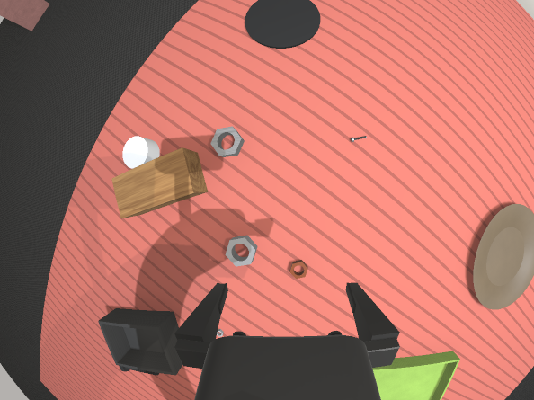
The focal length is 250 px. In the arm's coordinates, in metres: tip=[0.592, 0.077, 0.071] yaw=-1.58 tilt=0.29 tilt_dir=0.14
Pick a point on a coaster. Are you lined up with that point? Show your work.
Coaster: at (282, 22)
Spot straight below the gripper: (292, 233)
Error right in the picture: about -0.013 m
Error up in the picture: about 0.277 m
Picture right, in the arm's axes = (cos(yaw), sin(yaw)) = (cos(-1.58), sin(-1.58)) = (-0.009, -1.000)
Picture up, in the arm's axes = (-sin(yaw), cos(yaw)) = (1.000, -0.009)
Move = error right * picture right + error up * picture up = -0.013 * (-0.009, -1.000) + 0.277 * (1.000, -0.009) = (0.277, 0.011) m
New position = tip + move = (0.592, 0.077) + (0.277, 0.011) = (0.869, 0.088) m
Length of the move = sqrt(0.277^2 + 0.011^2) = 0.277 m
Lined up (within 0.02 m)? 0.277 >= 0.02, so no
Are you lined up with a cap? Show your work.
Cap: at (139, 151)
Spot straight below the gripper: (292, 233)
Error right in the picture: about -0.185 m
Error up in the picture: about 0.102 m
Picture right, in the arm's axes = (cos(yaw), sin(yaw)) = (cos(-1.58), sin(-1.58)) = (-0.009, -1.000)
Picture up, in the arm's axes = (-sin(yaw), cos(yaw)) = (1.000, -0.009)
Move = error right * picture right + error up * picture up = -0.185 * (-0.009, -1.000) + 0.102 * (1.000, -0.009) = (0.104, 0.184) m
New position = tip + move = (0.592, 0.077) + (0.104, 0.184) = (0.696, 0.261) m
Length of the move = sqrt(0.104^2 + 0.184^2) = 0.211 m
Lined up (within 0.02 m)? 0.211 >= 0.02, so no
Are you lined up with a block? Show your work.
Block: at (159, 182)
Spot straight below the gripper: (292, 233)
Error right in the picture: about -0.146 m
Error up in the picture: about 0.062 m
Picture right, in the arm's axes = (cos(yaw), sin(yaw)) = (cos(-1.58), sin(-1.58)) = (-0.009, -1.000)
Picture up, in the arm's axes = (-sin(yaw), cos(yaw)) = (1.000, -0.009)
Move = error right * picture right + error up * picture up = -0.146 * (-0.009, -1.000) + 0.062 * (1.000, -0.009) = (0.063, 0.145) m
New position = tip + move = (0.592, 0.077) + (0.063, 0.145) = (0.655, 0.222) m
Length of the move = sqrt(0.063^2 + 0.145^2) = 0.158 m
Lined up (within 0.02 m)? 0.158 >= 0.02, so no
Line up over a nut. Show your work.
Nut: at (301, 273)
Spot straight below the gripper: (292, 233)
Error right in the picture: about 0.010 m
Error up in the picture: about -0.048 m
Picture right, in the arm's axes = (cos(yaw), sin(yaw)) = (cos(-1.58), sin(-1.58)) = (-0.009, -1.000)
Picture up, in the arm's axes = (-sin(yaw), cos(yaw)) = (1.000, -0.009)
Move = error right * picture right + error up * picture up = 0.010 * (-0.009, -1.000) + (-0.048) * (1.000, -0.009) = (-0.048, -0.010) m
New position = tip + move = (0.592, 0.077) + (-0.048, -0.010) = (0.544, 0.067) m
Length of the move = sqrt((-0.048)^2 + (-0.010)^2) = 0.049 m
Lined up to begin with (within 0.02 m)? 0.049 >= 0.02, so no
